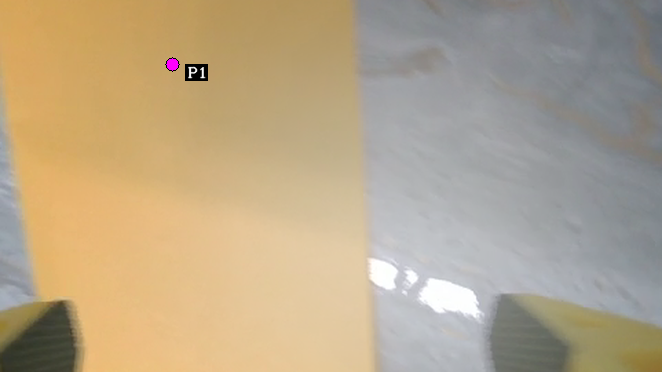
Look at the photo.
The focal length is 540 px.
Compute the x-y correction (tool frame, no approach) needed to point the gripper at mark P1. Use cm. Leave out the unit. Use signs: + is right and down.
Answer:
(-3, -3)
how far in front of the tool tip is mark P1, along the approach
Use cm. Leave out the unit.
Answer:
6
